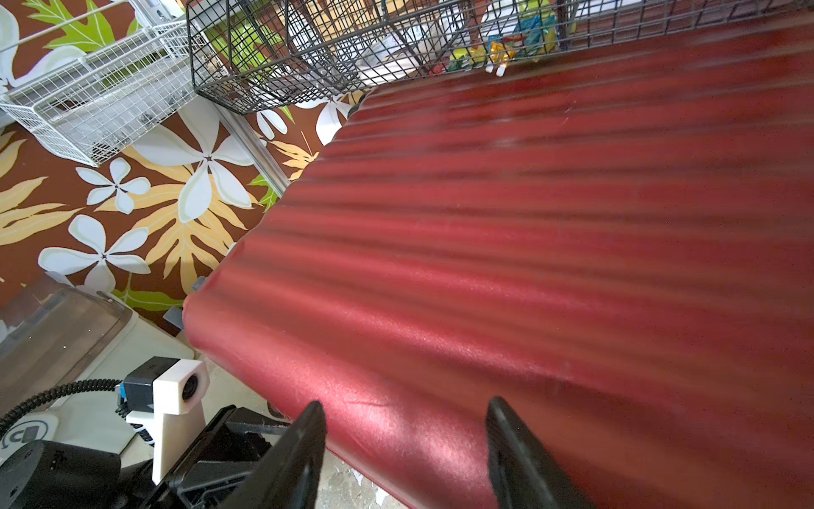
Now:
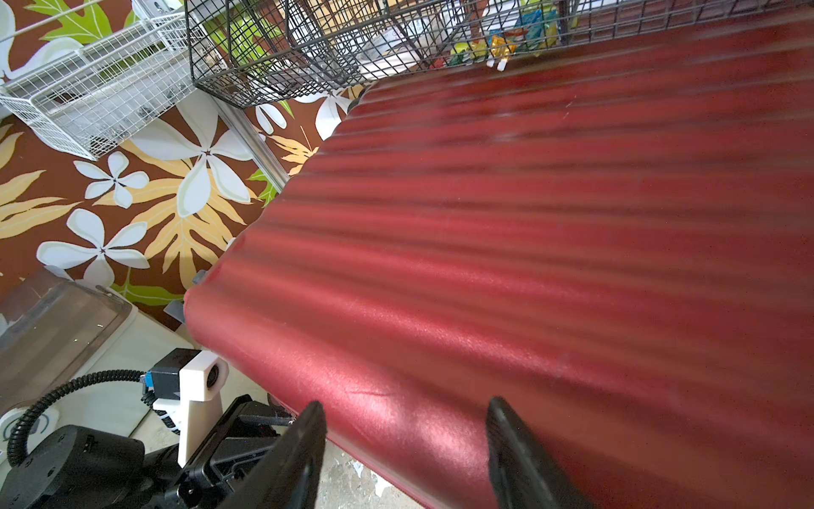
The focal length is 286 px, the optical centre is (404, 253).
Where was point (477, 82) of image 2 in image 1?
[476, 87]
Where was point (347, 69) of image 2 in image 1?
[347, 75]
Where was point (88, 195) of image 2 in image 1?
[90, 201]
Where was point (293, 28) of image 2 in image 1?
[293, 35]
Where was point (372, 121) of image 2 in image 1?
[371, 127]
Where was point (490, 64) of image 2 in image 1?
[489, 69]
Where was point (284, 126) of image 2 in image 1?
[285, 131]
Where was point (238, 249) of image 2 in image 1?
[237, 255]
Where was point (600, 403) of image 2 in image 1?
[603, 414]
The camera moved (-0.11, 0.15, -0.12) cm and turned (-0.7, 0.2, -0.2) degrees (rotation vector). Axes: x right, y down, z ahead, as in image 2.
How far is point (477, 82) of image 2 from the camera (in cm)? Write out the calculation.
In image 1: (476, 87)
Lens distortion: small, but non-square pixels can throw off triangulation
Estimated depth ≈ 22.3 cm
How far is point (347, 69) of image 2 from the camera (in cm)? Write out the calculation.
In image 1: (347, 75)
Lens distortion: small, but non-square pixels can throw off triangulation
Estimated depth ≈ 28.9 cm
